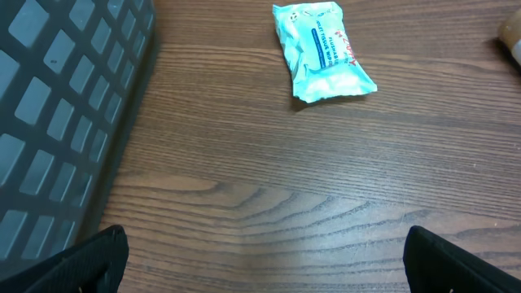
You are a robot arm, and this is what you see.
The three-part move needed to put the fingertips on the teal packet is 6.3 centimetres to the right, 2.5 centimetres up and 18.5 centimetres forward.
